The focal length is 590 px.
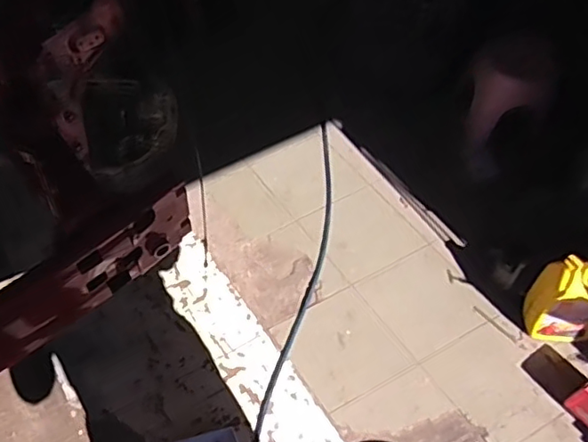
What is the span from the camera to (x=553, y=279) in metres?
1.627

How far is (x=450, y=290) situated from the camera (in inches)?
71.79

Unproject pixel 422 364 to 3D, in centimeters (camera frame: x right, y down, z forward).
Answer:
(34.6, 40.1, 167.6)

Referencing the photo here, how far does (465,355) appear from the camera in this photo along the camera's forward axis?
5.592 ft

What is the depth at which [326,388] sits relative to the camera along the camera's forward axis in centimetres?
161.1

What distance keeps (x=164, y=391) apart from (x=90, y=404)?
0.675ft

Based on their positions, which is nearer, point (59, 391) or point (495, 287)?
point (59, 391)

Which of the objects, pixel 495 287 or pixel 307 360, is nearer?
pixel 307 360

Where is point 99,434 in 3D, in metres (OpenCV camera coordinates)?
(-0.520, 0.569, 1.469)

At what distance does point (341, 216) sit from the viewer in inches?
78.99

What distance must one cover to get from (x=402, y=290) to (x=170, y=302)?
69.7 centimetres

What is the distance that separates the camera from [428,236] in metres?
1.957

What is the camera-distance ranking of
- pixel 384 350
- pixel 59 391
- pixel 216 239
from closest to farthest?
pixel 59 391
pixel 384 350
pixel 216 239

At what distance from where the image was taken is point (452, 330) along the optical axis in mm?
1746

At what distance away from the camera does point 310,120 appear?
7.324 feet

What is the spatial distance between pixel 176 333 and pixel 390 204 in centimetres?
84.3

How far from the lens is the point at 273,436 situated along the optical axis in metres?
1.506

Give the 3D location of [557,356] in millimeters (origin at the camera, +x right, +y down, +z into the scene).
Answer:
(710, 380, 1719)

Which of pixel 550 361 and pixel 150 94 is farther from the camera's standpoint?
pixel 550 361

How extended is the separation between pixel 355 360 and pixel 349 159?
76.7 centimetres

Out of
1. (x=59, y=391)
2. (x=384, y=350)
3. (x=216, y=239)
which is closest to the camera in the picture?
(x=59, y=391)

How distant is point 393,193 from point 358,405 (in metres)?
0.769

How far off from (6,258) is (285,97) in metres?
1.118
